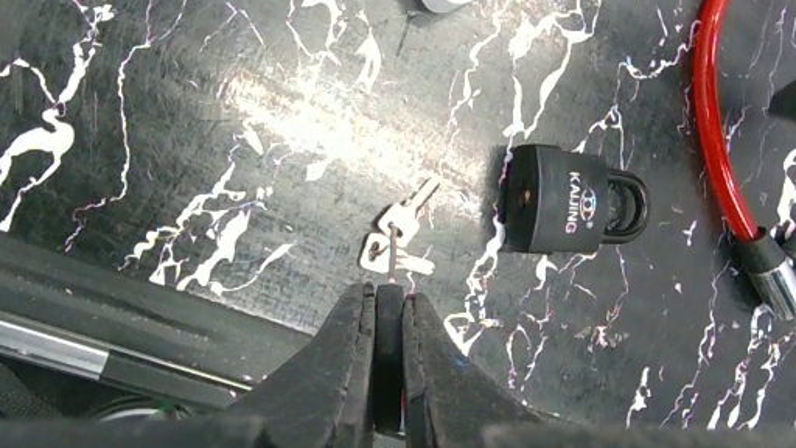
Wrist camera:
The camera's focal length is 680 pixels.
teleop here, will the black padlock at (572, 203) fit between the pads at 0.1 metres open? Answer yes or no.
=> yes
